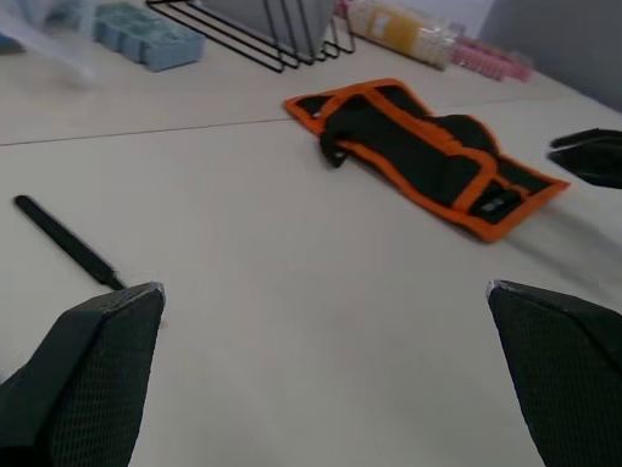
Comparing the spot at pixel <420, 189> with the spot at pixel <120, 422>, the nearer to the camera is the spot at pixel <120, 422>.
Comparing the spot at pixel <73, 345> with the spot at pixel <426, 185>, the nearer to the camera is the spot at pixel <73, 345>.
Comparing the spot at pixel <216, 26> with the spot at pixel <184, 28>, the nearer to the camera is the spot at pixel <184, 28>.
The z-distance from the camera to the spot at pixel <244, 133> is 33.3 cm.
